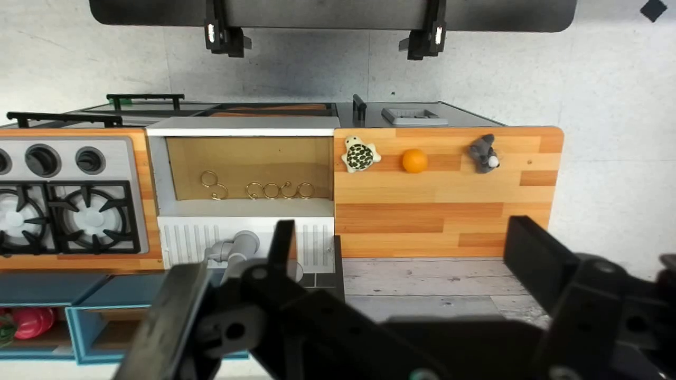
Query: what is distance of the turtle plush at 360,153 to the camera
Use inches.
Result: 26.5 inches
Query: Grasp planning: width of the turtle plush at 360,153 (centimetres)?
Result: 6.2 centimetres
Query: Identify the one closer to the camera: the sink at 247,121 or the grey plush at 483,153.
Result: The grey plush
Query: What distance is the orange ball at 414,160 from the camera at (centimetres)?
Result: 66.1 centimetres
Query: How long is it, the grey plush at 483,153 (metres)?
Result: 0.061 metres
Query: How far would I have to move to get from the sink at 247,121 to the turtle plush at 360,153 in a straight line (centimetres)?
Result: 24.2 centimetres
